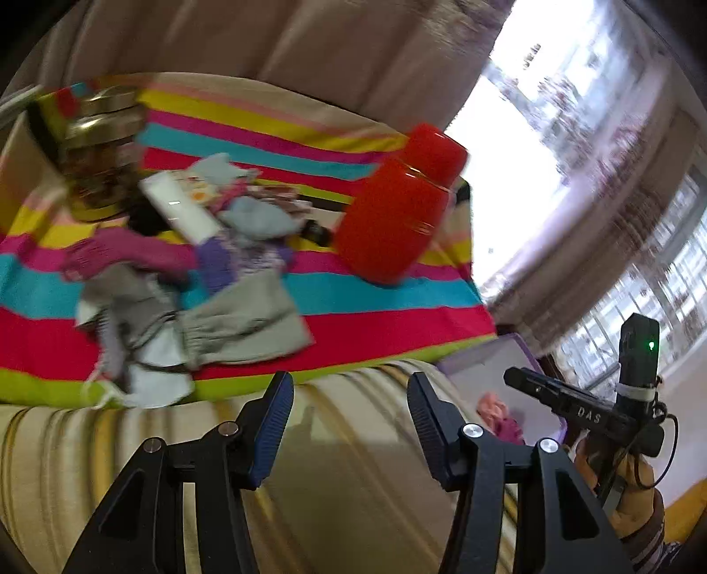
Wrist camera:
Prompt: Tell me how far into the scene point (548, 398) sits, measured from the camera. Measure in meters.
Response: 0.170 meters

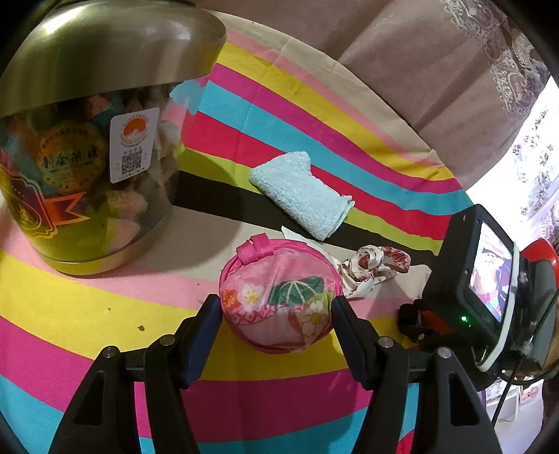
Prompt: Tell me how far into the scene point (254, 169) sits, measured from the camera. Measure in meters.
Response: 0.219 meters

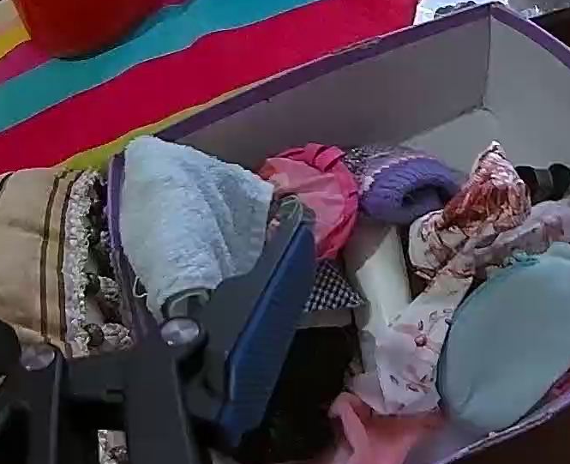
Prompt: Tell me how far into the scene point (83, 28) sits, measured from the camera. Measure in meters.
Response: 0.394 meters

